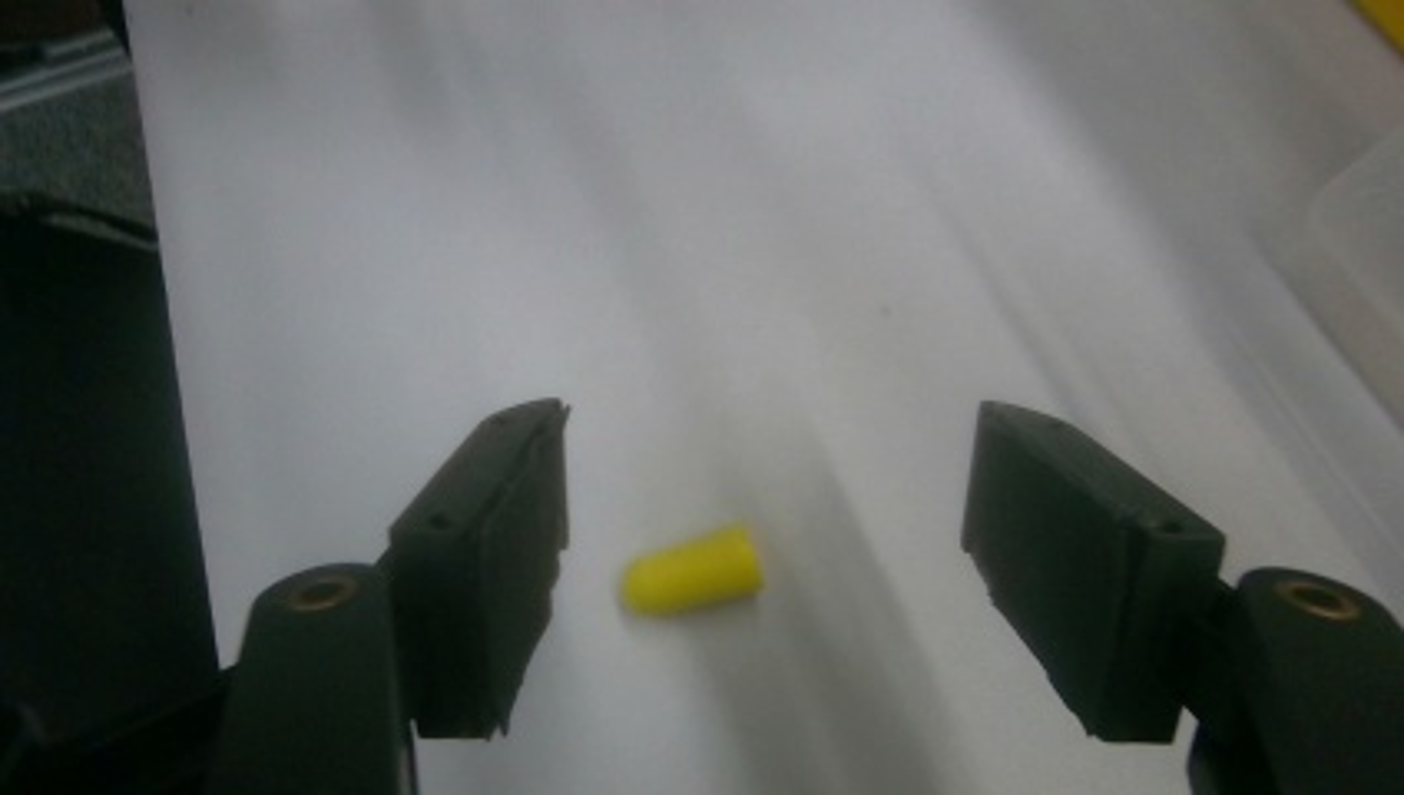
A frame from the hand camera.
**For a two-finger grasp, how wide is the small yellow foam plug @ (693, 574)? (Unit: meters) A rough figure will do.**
0.01 m

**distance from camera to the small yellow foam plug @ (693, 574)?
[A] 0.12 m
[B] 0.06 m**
A

